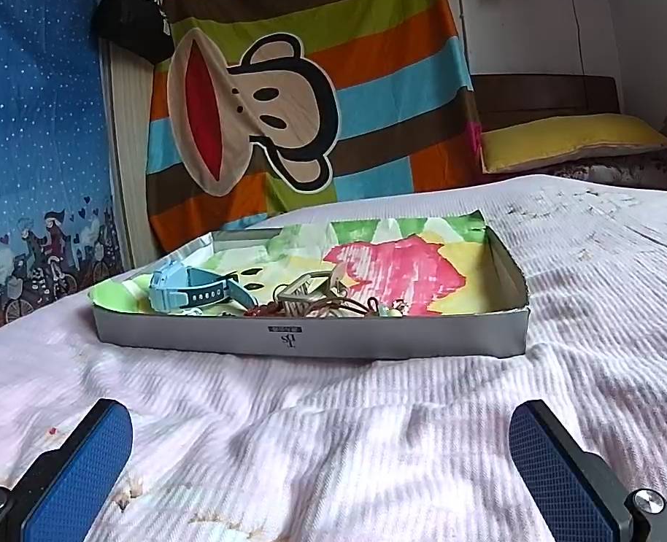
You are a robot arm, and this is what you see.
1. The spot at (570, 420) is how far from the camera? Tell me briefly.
Somewhere near 7.9 in.
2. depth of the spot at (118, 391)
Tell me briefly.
That's 10.8 in.
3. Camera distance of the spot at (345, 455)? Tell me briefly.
About 7.8 in from the camera.
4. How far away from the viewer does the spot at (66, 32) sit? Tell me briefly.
41.4 in or so.
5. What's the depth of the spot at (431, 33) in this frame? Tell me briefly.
The camera is 61.8 in from the spot at (431, 33).
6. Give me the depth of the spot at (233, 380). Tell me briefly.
It's 11.9 in away.
